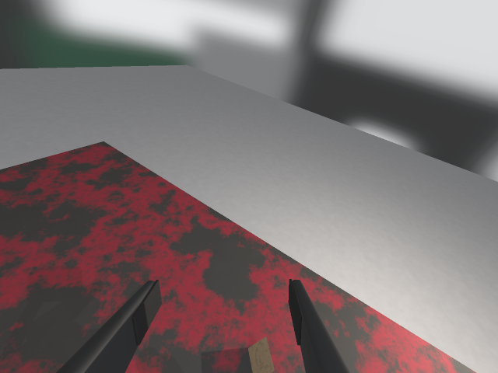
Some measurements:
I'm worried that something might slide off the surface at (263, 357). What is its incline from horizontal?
Roughly 66°.
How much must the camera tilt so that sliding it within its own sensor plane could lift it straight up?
Roughly 36°.
